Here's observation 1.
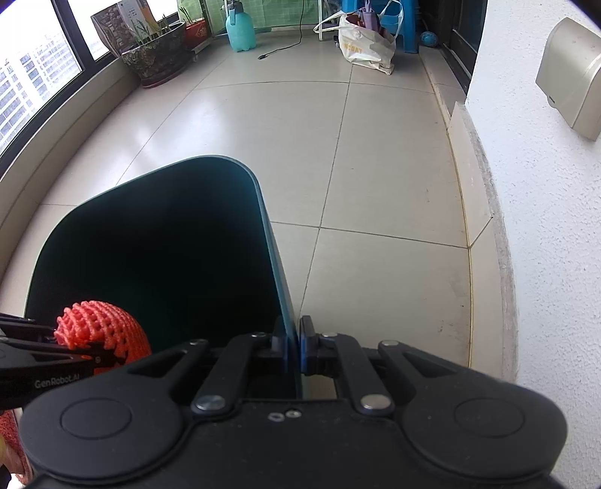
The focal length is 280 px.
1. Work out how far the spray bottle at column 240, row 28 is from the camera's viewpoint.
87.0 centimeters
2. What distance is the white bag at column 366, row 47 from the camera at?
70.1 centimeters
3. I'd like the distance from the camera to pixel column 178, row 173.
18.4 centimeters
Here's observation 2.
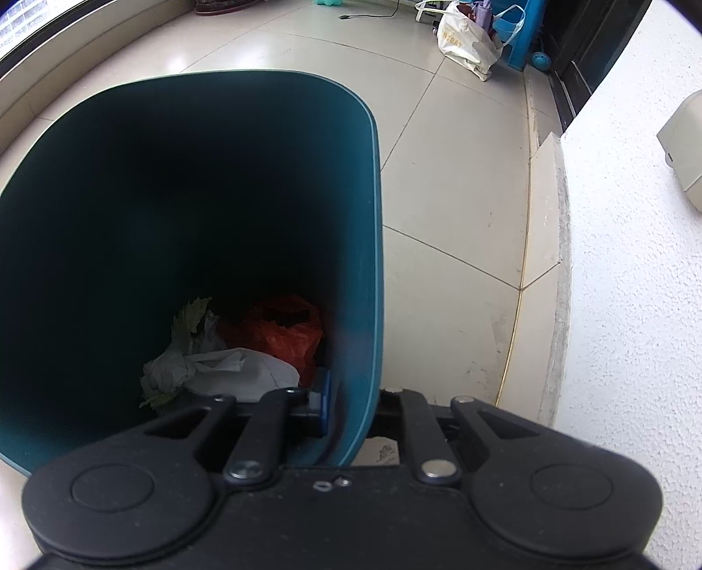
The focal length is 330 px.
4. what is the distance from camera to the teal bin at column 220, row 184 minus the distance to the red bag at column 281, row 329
-7.6 centimeters
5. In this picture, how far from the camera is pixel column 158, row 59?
58.4 centimeters
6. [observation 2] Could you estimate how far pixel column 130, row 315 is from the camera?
22.7 centimeters
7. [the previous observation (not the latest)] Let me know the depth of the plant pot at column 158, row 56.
82.1 centimeters
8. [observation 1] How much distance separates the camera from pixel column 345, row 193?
52.1 centimeters
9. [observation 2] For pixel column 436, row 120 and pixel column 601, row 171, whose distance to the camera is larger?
pixel column 436, row 120
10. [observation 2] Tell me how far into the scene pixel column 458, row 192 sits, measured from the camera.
51.9 centimeters
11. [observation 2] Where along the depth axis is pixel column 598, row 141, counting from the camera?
35.4 centimeters
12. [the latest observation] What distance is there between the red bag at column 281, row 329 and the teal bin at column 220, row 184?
13.6 centimeters
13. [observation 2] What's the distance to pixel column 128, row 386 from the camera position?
21.9 centimeters
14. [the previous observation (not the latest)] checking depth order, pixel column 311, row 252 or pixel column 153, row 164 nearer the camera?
pixel column 311, row 252
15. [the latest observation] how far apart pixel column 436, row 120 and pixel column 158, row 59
77.0 centimeters
